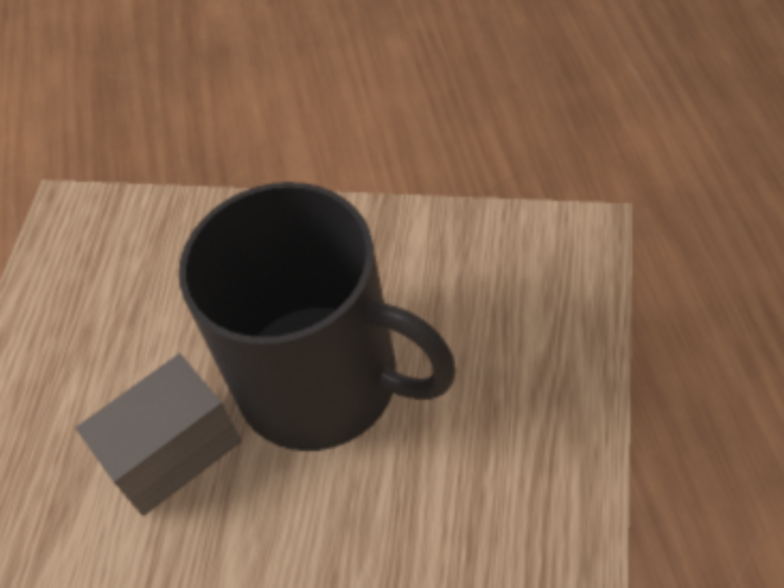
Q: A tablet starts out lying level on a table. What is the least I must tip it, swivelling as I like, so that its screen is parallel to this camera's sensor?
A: 34°
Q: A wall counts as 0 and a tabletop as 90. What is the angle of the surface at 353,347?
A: 0°
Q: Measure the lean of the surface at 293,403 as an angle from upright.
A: 0°
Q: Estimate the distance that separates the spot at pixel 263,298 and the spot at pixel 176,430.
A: 85 mm
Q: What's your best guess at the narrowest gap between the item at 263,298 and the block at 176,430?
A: 7 mm
